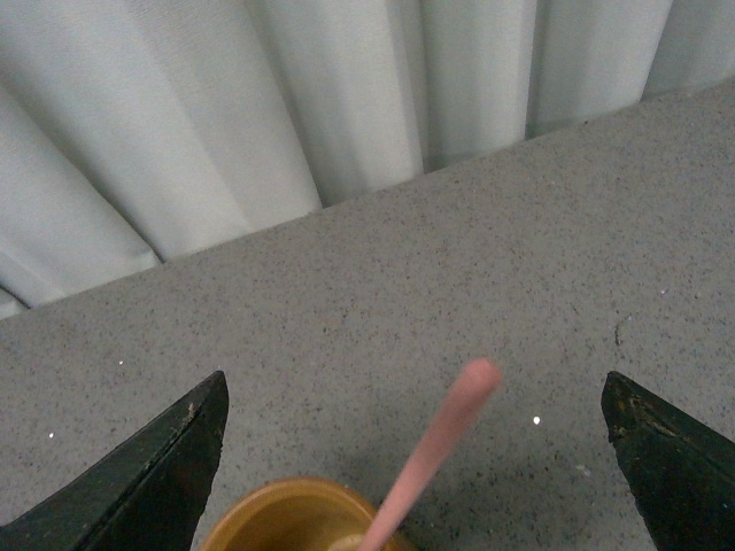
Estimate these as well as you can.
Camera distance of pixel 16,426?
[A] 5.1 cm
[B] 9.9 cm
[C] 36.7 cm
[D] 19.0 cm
[C] 36.7 cm
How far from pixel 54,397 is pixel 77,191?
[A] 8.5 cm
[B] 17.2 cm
[B] 17.2 cm
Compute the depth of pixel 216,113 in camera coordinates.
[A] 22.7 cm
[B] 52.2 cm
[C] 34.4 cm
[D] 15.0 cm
[C] 34.4 cm
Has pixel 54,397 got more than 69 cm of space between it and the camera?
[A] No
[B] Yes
[A] No
